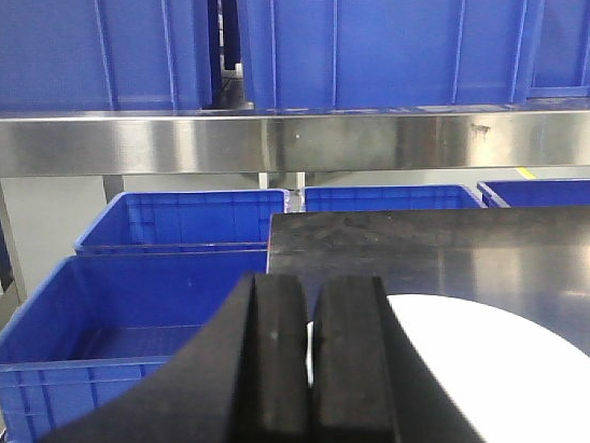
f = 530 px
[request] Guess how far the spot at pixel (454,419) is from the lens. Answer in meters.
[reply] 0.076 meters
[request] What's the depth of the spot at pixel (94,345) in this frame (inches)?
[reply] 40.6 inches
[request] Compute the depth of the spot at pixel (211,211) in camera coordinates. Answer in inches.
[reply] 46.1 inches
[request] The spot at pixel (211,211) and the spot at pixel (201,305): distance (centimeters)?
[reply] 21.3 centimeters
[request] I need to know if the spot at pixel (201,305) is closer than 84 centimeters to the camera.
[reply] no
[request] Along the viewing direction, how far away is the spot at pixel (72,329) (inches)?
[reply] 39.1 inches
